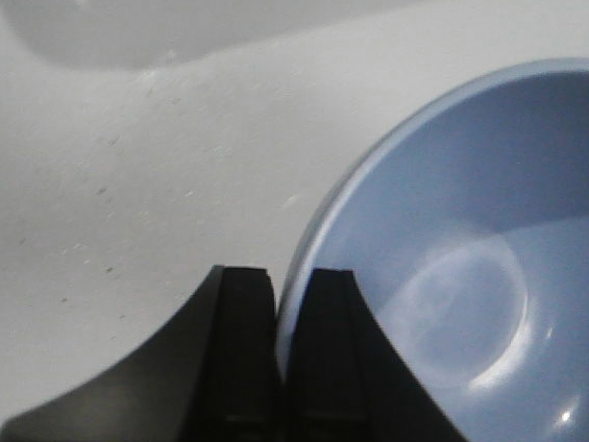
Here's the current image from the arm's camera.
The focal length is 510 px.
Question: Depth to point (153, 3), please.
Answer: I'd say 24.9cm.

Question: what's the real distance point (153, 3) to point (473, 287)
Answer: Best guess: 20.0cm.

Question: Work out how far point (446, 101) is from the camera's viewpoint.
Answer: It's 12.5cm away.

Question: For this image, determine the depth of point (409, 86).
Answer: Point (409, 86) sits about 26.1cm away.

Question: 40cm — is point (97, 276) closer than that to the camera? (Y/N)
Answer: Y

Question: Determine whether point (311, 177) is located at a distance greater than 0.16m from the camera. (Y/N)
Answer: Y

